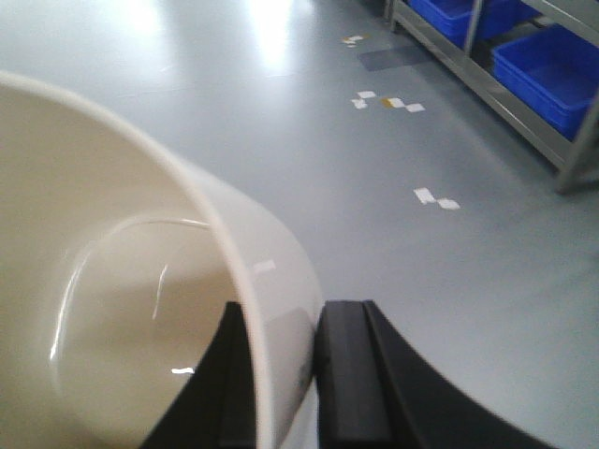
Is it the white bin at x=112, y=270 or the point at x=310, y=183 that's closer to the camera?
the white bin at x=112, y=270
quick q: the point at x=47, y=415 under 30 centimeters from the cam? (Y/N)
Y
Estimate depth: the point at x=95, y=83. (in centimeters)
208.8 centimeters
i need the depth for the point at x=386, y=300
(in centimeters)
123.7 centimeters
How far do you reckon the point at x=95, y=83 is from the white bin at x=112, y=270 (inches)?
85.1 inches
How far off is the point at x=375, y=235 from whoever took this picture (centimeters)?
139.5 centimeters
